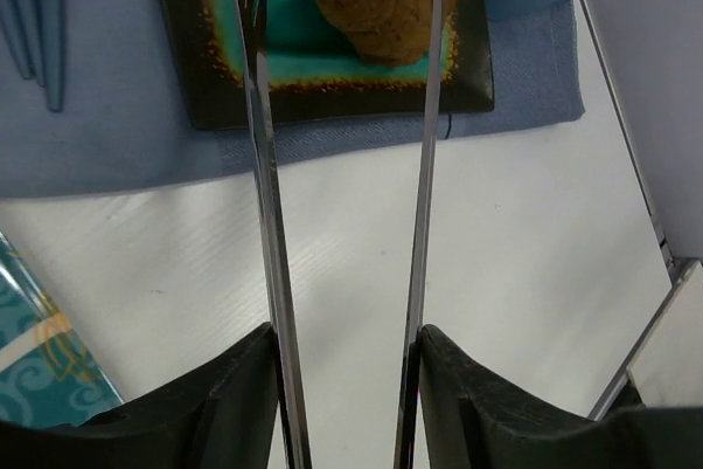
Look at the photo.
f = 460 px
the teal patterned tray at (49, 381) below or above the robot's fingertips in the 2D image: below
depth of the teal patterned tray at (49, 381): 0.206 m
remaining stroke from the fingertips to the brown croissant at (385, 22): 0.159 m
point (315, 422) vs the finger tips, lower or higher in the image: lower
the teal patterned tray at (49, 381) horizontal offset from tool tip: left: 0.139 m
